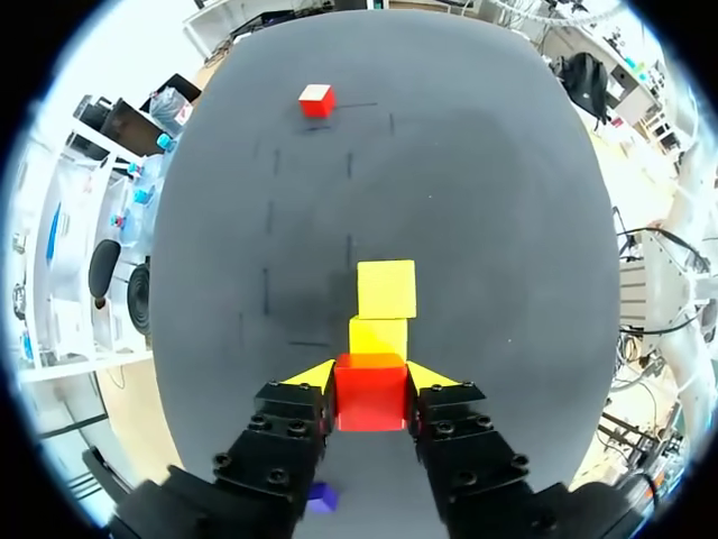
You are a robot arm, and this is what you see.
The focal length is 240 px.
Input: From the camera's point of view, how much farther is the surface at [364, 219] than the red cube at pixel [370, 398]?
A) 12.2 centimeters
B) 22.5 centimeters
Output: A)
Input: the surface at [490, 308] vs the surface at [251, 97], which is further away
A) the surface at [490, 308]
B) the surface at [251, 97]
Output: B)
Input: How far is the surface at [424, 181] from where the picture was taken?
A) 10.5 centimeters
B) 45.2 centimeters
C) 93.9 centimeters
D) 21.7 centimeters
Output: D)
Input: How far back from the lens is the surface at [210, 290]?
A) 12.3 centimeters
B) 6.8 centimeters
C) 22.1 centimeters
Output: C)
Input: In this picture, how far from the camera is the surface at [192, 172]?
A) 23.8 centimeters
B) 36.2 centimeters
Output: A)
Input: How far would I have to move to get from the surface at [251, 97] to the red cube at pixel [370, 398] in a straight line?
A) 58.9 centimeters
B) 88.3 centimeters
C) 26.2 centimeters
D) 39.3 centimeters
Output: D)
Input: How far from the camera would you say the surface at [368, 218] is?
A) 21.7 centimeters
B) 13.1 centimeters
Output: A)
